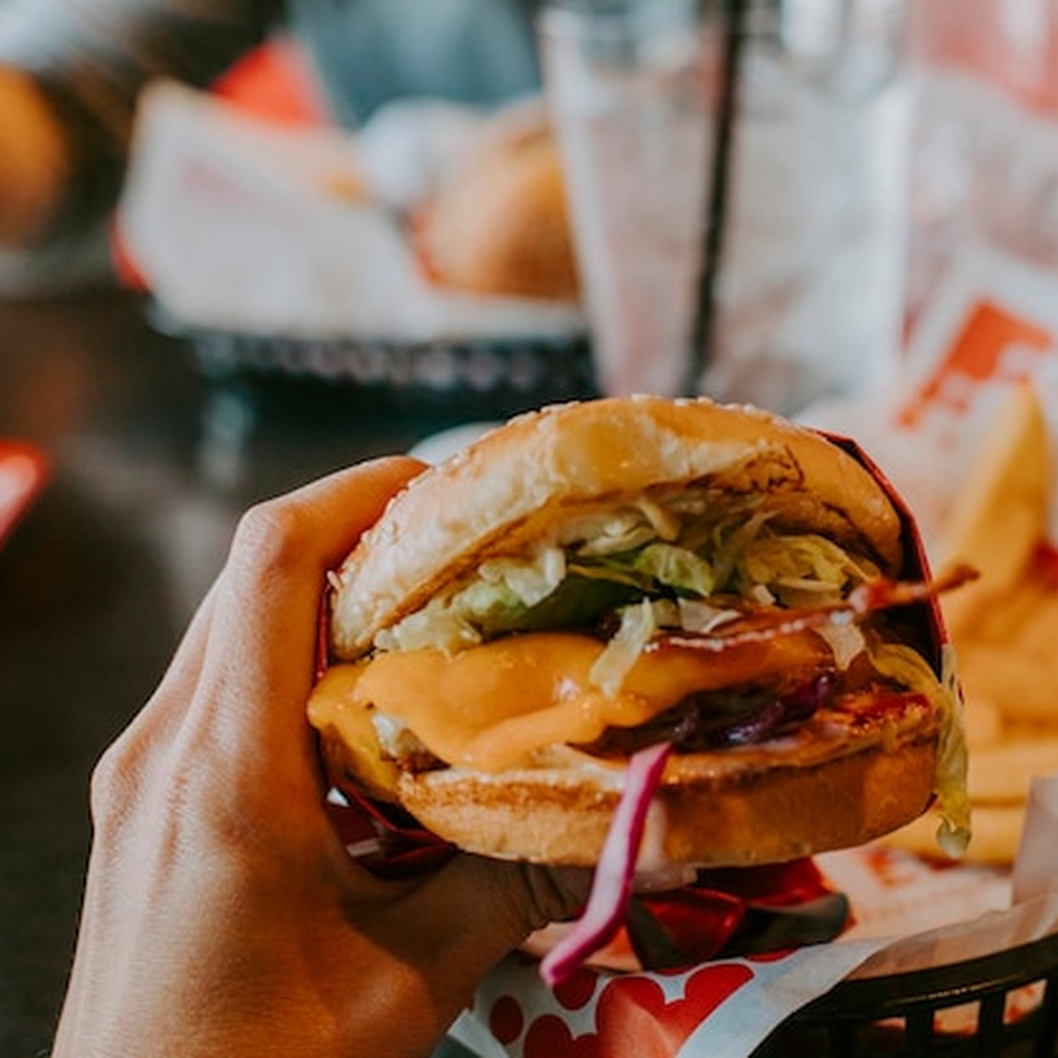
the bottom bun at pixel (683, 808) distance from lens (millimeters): 380
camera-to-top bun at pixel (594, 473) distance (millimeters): 389
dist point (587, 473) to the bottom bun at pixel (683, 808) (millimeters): 61
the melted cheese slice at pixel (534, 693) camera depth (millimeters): 398
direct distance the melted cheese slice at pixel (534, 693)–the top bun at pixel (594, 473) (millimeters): 42
